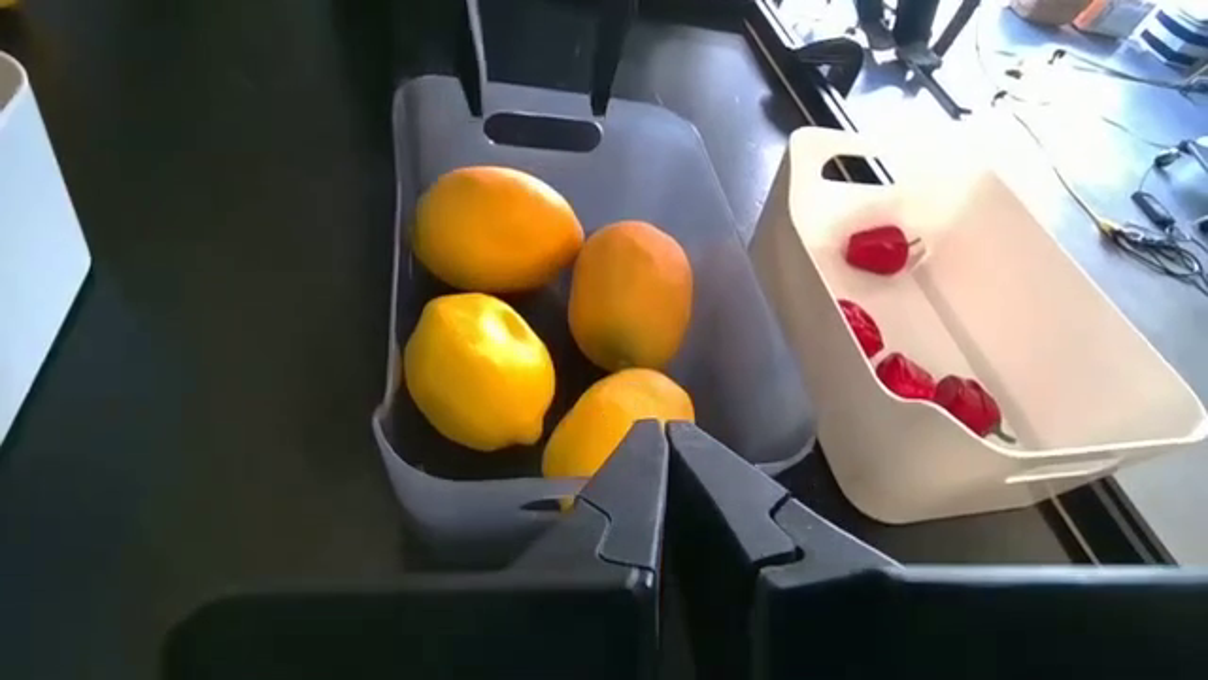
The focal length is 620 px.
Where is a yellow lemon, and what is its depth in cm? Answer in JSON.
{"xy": [635, 395], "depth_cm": 22.8}
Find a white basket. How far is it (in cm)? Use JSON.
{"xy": [991, 312], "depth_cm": 35.1}
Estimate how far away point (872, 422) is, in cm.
25.4
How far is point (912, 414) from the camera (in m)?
0.234
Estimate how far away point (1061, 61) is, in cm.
350.2
